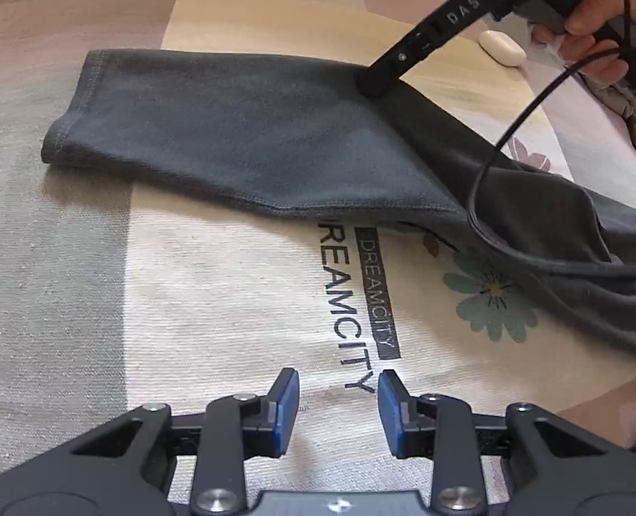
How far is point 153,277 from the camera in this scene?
17.9 centimetres

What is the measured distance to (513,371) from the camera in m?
0.213

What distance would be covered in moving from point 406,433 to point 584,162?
1.197ft

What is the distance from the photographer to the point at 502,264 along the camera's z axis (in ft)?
0.757

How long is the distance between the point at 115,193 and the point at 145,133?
0.128 feet

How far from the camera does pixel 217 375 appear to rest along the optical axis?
16.9cm

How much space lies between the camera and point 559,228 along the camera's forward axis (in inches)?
9.62

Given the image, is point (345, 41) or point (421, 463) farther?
point (345, 41)

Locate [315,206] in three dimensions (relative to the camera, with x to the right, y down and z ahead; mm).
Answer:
(-2, -27, 211)

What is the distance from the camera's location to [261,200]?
0.208 meters

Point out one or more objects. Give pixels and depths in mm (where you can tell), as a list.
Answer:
- small white case (500,46): 364 mm
- grey garment (244,129): 225 mm
- bed sheet (66,295): 164 mm
- black cable (474,215)

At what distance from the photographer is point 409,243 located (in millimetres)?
231

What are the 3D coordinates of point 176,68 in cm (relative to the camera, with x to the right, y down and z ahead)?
(-9.0, -12.1, 23.3)

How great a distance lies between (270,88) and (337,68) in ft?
0.161

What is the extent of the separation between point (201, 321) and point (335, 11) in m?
0.297

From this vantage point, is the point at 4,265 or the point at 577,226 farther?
the point at 577,226

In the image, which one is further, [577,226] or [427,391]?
[577,226]

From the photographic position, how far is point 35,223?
0.568 ft
